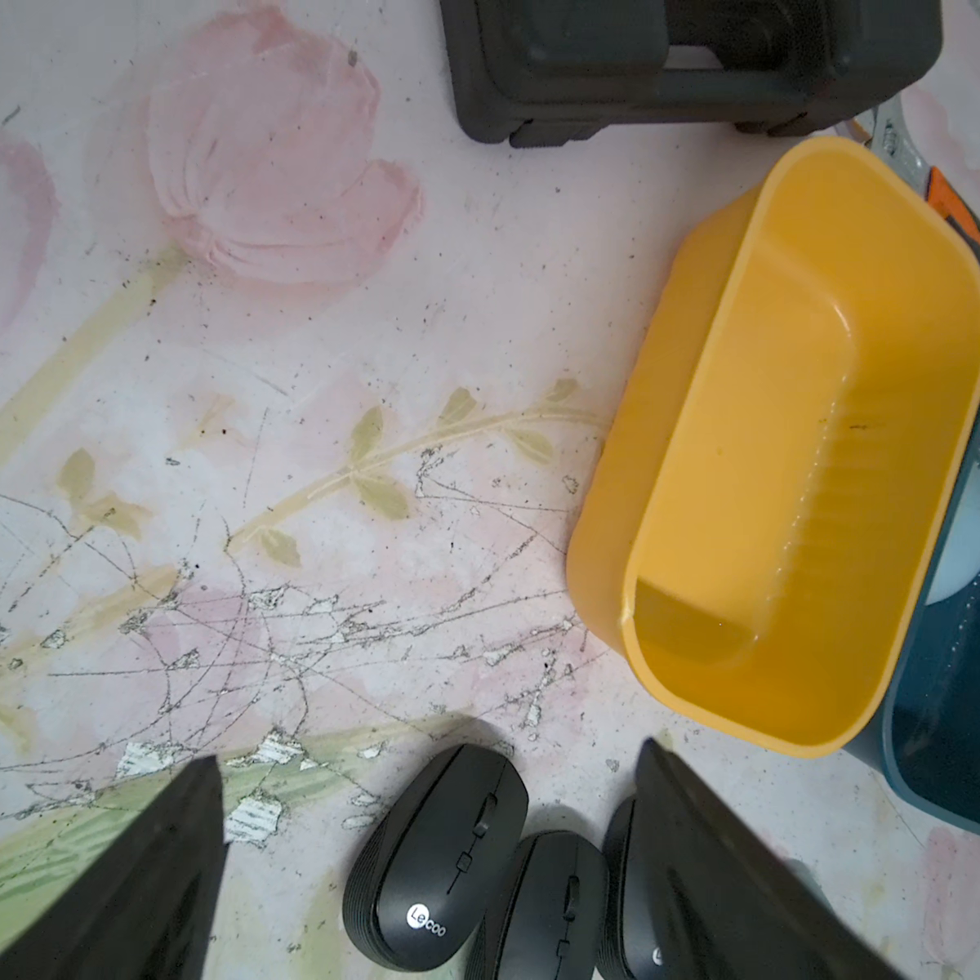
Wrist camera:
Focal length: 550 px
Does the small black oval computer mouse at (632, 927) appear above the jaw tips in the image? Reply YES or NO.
NO
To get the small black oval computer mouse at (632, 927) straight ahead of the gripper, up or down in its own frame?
Down
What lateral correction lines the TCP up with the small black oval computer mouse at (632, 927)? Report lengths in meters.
Right by 0.098 m
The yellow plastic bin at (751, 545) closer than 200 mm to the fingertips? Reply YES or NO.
NO
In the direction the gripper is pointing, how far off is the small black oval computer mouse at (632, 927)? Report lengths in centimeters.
8.7 cm
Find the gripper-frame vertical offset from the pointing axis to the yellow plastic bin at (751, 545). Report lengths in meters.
Down by 0.085 m
